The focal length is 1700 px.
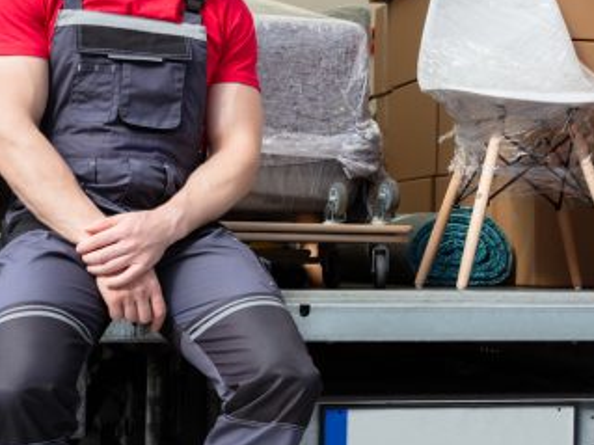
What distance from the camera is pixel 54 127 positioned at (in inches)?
138

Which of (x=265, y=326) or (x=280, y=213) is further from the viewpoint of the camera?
(x=280, y=213)

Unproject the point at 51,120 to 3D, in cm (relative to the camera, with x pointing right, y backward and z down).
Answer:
(-50, -351, -21)

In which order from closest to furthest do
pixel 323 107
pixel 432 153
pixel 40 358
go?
1. pixel 40 358
2. pixel 323 107
3. pixel 432 153

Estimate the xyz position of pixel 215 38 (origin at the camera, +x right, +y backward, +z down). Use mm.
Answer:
(-176, -3674, -397)

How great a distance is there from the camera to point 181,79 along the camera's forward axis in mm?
3517

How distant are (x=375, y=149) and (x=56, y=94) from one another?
1439mm

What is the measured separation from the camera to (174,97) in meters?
3.51

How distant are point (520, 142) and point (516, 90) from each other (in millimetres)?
235

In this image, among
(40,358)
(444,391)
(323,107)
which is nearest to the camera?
(40,358)

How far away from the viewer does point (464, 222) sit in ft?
15.6

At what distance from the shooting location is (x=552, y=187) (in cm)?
482

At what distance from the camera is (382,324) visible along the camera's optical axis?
3471 millimetres

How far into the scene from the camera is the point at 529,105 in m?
4.64

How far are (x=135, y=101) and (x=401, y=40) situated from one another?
9.48 feet

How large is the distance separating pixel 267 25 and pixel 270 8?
1.69ft

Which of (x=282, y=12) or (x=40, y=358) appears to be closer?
(x=40, y=358)

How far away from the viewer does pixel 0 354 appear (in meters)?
3.18

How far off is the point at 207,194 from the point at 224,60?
0.36 metres

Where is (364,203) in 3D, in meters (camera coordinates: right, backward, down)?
(0.19, -4.83, -0.05)

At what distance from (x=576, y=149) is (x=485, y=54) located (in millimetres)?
385

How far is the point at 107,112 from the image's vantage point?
11.4 ft

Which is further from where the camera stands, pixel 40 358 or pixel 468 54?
pixel 468 54
